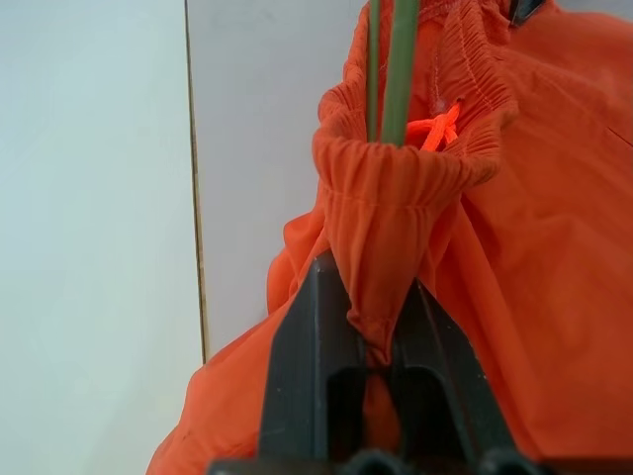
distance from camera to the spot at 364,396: 64mm.
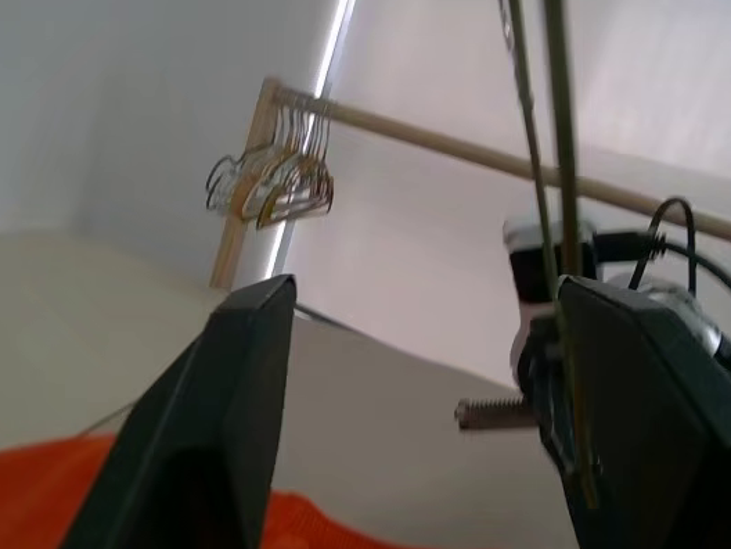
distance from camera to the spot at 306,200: 927mm.
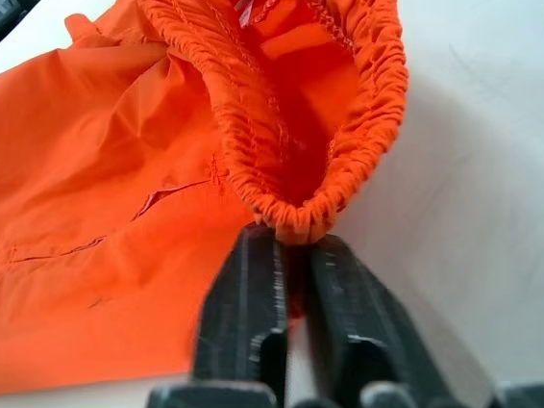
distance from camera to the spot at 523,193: 116mm.
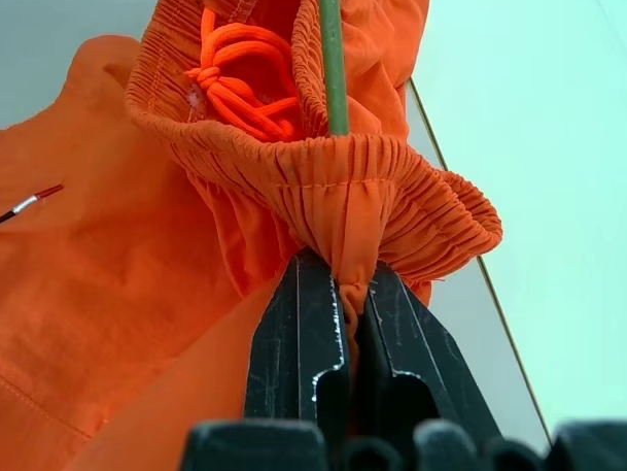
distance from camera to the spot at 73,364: 143mm.
